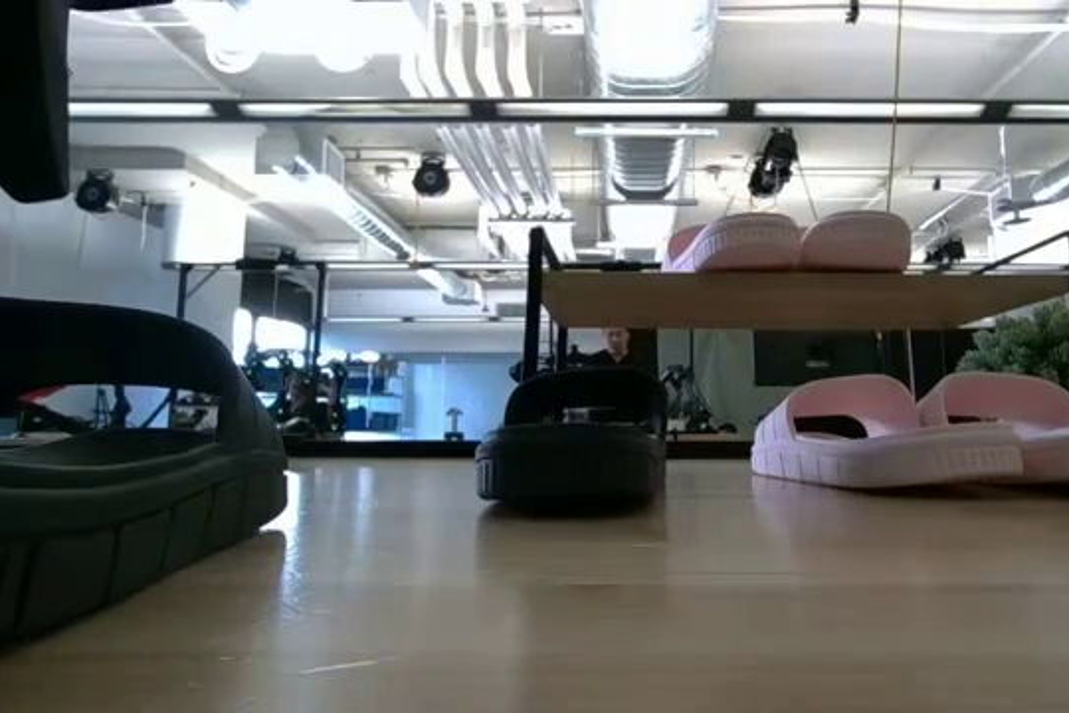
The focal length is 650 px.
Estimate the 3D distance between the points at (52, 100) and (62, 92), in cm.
0.6
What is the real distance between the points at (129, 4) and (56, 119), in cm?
9.3
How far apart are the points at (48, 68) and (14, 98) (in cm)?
1.1
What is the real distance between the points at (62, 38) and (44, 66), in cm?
1.5
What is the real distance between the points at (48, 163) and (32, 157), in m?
0.004
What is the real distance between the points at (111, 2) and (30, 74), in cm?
8.5
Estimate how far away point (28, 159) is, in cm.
16.4
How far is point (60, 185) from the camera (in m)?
0.167
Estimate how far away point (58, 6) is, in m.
0.173
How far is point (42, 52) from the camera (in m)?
0.164
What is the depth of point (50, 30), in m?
0.169
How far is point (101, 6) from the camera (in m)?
0.226
